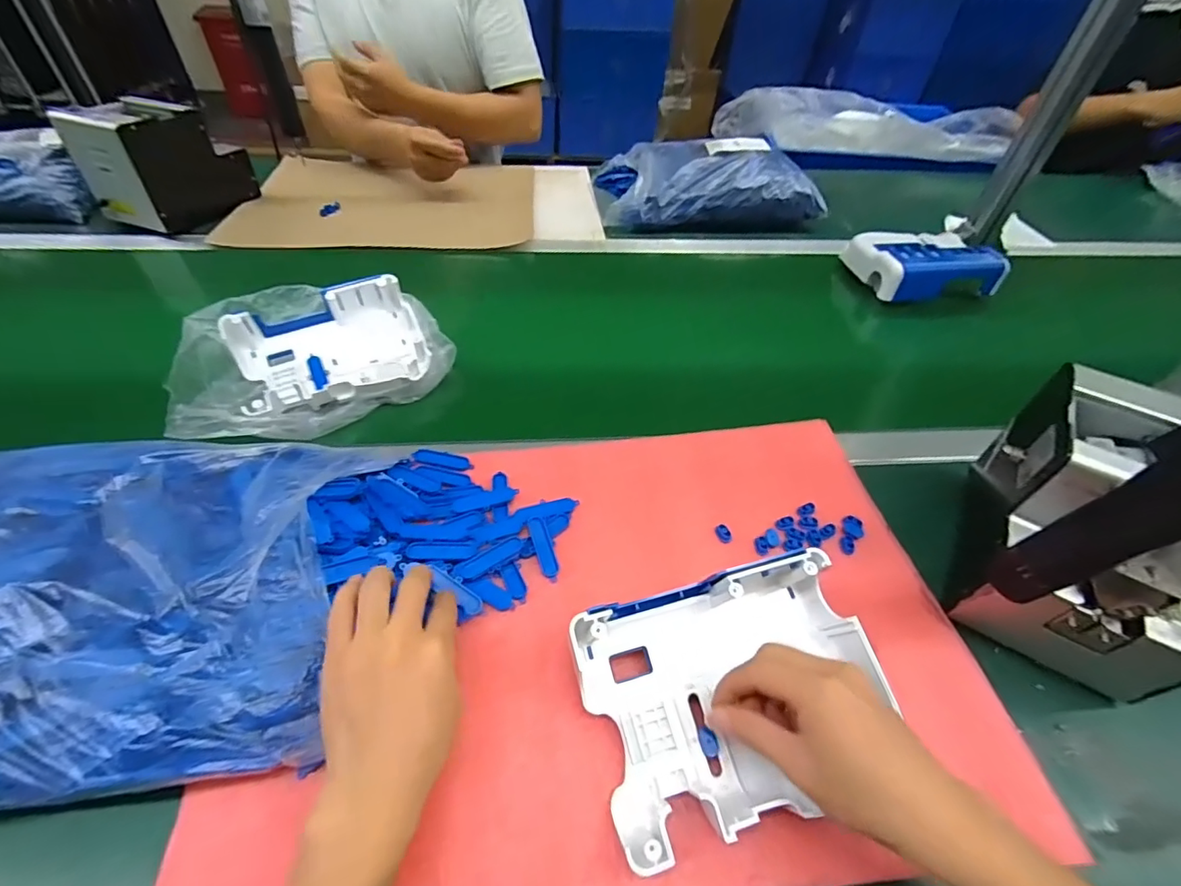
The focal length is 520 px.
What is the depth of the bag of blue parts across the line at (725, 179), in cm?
92.2
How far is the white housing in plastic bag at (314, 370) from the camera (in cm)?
55.4
